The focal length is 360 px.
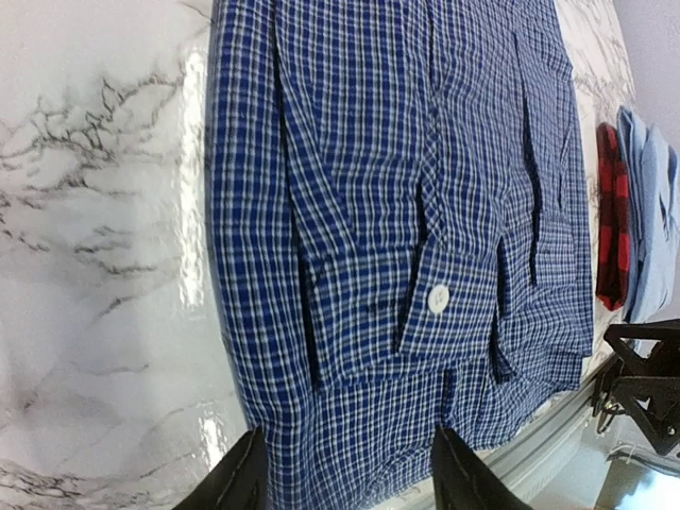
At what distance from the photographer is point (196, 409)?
121mm

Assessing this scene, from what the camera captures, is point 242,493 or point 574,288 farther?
point 574,288

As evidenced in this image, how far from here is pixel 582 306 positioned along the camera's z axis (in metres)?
0.252

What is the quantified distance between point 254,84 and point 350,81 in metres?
0.040

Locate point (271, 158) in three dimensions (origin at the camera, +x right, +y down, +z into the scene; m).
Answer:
(-0.026, -0.036, 0.120)

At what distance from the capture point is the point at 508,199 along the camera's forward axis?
0.188m

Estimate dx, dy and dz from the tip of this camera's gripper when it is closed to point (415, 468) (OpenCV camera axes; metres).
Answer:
(0.039, 0.065, 0.087)

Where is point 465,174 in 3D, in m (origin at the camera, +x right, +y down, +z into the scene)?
(0.057, -0.042, 0.162)

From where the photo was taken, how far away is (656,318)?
0.334 m

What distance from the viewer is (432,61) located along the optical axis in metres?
0.151

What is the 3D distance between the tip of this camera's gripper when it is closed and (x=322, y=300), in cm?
5.5

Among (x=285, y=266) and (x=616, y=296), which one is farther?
(x=616, y=296)

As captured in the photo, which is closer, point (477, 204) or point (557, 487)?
point (477, 204)

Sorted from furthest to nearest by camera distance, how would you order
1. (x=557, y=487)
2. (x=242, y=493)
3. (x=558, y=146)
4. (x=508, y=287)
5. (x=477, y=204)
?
(x=557, y=487), (x=558, y=146), (x=508, y=287), (x=477, y=204), (x=242, y=493)

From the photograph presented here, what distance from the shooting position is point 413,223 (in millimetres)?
150

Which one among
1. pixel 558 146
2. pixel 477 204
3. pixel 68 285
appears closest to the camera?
pixel 68 285

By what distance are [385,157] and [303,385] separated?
9.6 centimetres

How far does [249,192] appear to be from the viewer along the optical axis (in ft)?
0.385

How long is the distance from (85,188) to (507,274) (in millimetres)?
206

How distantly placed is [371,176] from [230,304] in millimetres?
73

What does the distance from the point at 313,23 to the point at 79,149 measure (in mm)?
100

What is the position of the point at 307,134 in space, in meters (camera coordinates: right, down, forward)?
(-0.014, -0.047, 0.125)

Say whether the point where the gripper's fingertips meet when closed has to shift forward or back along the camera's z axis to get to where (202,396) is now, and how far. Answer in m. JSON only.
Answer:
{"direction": "forward", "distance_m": 0.029}

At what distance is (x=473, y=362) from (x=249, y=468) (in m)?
0.151

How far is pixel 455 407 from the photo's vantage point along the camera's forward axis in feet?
0.597

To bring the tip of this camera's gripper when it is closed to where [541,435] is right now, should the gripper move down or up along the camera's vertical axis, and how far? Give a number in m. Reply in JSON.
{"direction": "down", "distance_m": 0.116}

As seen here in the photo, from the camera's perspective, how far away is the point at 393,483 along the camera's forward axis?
0.174m
